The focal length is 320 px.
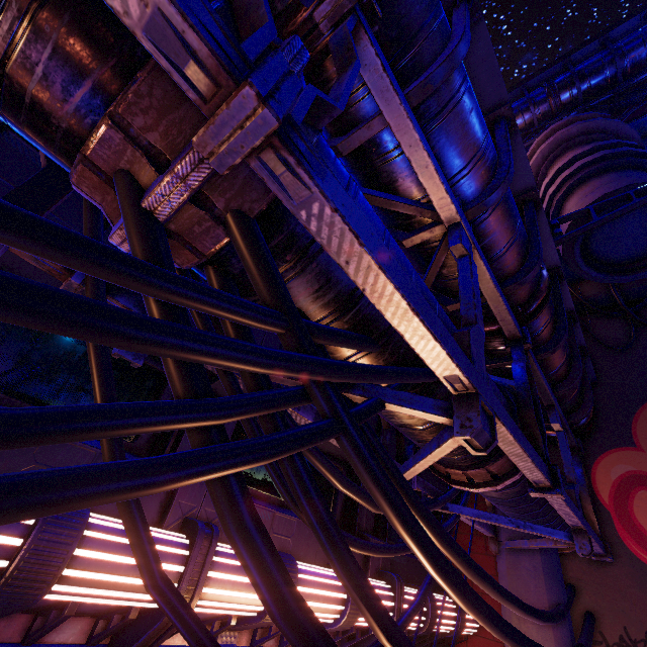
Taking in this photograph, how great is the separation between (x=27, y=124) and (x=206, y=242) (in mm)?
962

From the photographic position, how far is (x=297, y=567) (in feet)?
16.7

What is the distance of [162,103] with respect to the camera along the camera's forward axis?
1456 millimetres

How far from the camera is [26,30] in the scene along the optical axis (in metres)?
1.29

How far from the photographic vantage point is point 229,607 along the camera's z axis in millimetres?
4266

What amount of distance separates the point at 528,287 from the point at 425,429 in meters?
3.26

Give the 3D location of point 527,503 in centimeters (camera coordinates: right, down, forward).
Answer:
(341, 302, 542)

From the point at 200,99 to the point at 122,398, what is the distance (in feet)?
16.4

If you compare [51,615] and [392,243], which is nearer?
[392,243]

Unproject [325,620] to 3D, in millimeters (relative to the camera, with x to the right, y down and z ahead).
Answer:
(26, 5055, 5512)

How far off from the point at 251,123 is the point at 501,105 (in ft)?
16.5

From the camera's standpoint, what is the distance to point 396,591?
6801mm

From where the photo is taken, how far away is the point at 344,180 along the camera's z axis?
222 cm

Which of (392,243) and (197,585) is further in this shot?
(197,585)

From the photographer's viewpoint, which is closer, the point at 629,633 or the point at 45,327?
the point at 45,327

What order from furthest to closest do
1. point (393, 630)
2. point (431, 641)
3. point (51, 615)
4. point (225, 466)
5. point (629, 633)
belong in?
point (431, 641) > point (629, 633) > point (51, 615) > point (393, 630) > point (225, 466)

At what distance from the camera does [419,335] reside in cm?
205

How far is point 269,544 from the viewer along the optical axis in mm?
1670

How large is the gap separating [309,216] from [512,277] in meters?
4.39

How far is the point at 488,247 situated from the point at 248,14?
4.09 metres

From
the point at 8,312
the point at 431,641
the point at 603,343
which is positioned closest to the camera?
the point at 8,312

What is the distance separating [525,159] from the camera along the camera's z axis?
5086 millimetres

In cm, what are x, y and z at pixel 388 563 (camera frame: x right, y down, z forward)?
(153, 563, 759)
